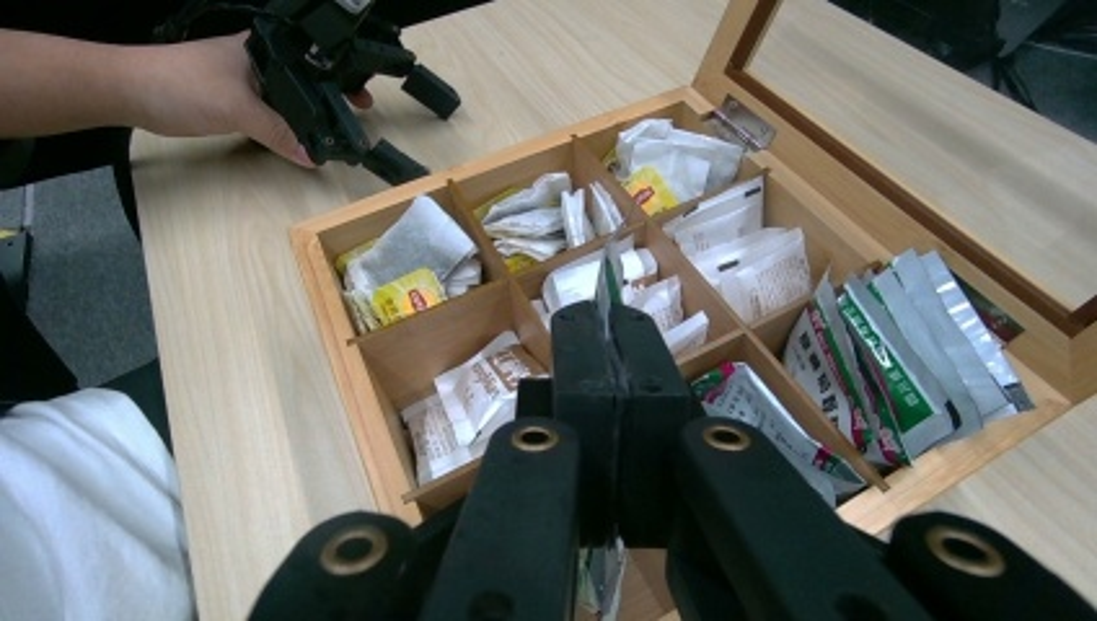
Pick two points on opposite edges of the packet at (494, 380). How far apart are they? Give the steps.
Real size ~ 4.4 cm
Edges: (448, 413), (529, 357)
Apparent size = sqrt((529 - 448)**2 + (413 - 357)**2) = 98 px
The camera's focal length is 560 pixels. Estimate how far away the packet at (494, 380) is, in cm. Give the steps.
Distance = focal length * real size / apparent size = 560 * 4.4 / 98 = 25.1 cm
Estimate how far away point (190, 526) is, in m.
0.257
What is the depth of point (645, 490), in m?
0.079
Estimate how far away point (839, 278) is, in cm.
25.4
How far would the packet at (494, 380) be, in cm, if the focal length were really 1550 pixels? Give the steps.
Distance = focal length * real size / apparent size = 1550 * 4.4 / 98 = 69.6 cm
